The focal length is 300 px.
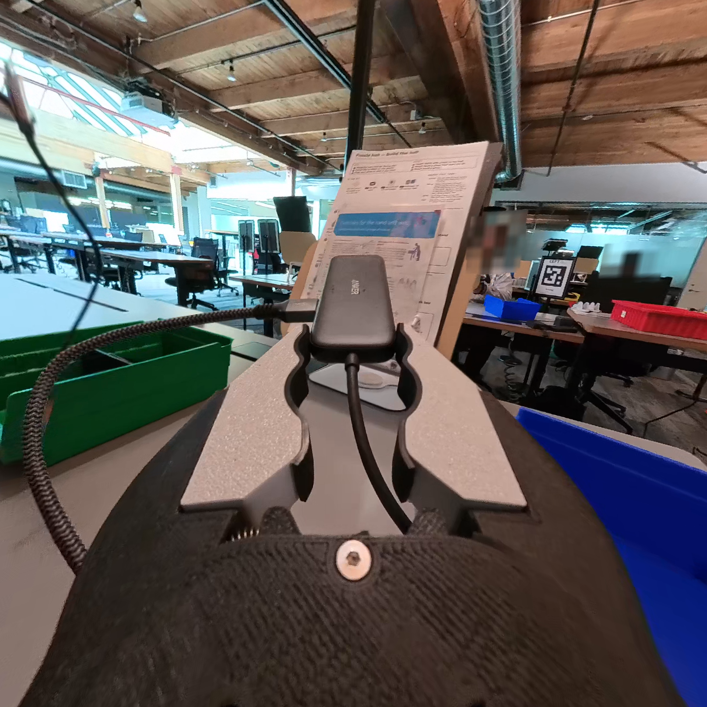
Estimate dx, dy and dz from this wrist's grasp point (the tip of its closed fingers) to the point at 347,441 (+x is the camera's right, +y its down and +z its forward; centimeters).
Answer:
(-0.9, 14.6, 29.0)

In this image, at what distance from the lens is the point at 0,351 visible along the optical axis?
41.8 cm

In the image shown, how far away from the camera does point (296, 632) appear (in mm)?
42

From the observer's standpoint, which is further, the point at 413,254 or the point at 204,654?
the point at 413,254

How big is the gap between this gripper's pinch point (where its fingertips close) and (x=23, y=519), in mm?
374

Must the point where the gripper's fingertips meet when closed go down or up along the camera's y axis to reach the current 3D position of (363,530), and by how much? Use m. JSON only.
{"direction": "down", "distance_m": 0.194}

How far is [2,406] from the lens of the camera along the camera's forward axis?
423 mm

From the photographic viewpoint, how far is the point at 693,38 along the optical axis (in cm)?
266.6

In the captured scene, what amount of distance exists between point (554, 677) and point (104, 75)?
21.285 feet

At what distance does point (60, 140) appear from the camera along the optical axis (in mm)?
4843

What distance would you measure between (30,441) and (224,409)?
4.82 inches

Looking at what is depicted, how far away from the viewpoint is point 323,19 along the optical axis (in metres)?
2.971

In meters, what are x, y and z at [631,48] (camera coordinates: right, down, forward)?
(2.670, -2.928, 2.850)

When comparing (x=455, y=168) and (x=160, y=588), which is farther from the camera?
(x=455, y=168)

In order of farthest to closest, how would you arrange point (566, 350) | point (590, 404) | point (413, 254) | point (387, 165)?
point (590, 404), point (566, 350), point (387, 165), point (413, 254)

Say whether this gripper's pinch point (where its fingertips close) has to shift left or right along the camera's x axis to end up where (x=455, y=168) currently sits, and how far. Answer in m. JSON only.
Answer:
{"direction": "right", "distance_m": 0.189}

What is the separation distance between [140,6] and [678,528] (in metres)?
5.553

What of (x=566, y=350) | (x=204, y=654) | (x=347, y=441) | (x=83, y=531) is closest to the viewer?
(x=204, y=654)

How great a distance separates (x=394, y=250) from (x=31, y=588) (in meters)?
0.579

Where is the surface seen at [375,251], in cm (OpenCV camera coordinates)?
(4.2, -19.2, 55.6)

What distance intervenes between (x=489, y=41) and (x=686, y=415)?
339.2 cm

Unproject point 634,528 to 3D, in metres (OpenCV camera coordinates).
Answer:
(0.294, 0.183, 0.310)

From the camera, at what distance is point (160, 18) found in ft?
11.758

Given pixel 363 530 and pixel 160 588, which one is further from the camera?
pixel 363 530

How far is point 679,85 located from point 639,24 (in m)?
1.406

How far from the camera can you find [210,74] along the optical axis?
463.0 centimetres

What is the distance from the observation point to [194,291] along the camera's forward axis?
3.726 m
